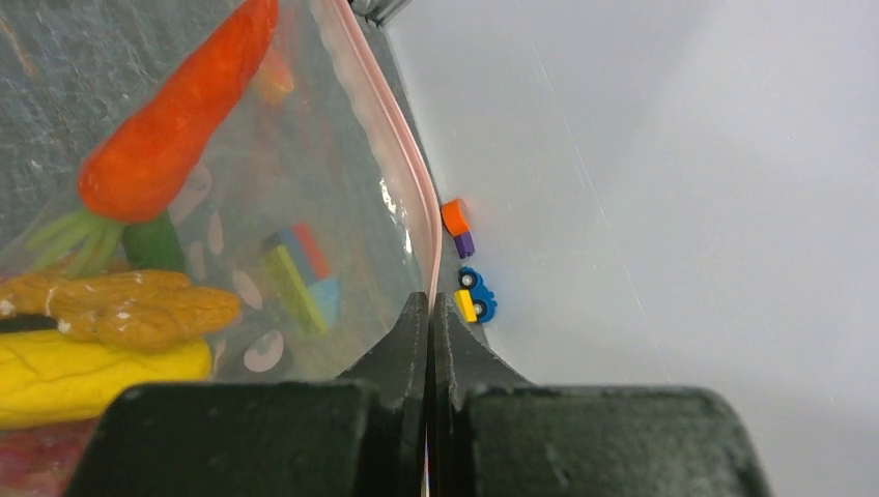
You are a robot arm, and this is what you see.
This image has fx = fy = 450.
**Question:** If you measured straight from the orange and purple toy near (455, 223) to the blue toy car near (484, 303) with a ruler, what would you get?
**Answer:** approx. 0.141m

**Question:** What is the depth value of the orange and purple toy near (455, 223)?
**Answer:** approx. 0.742m

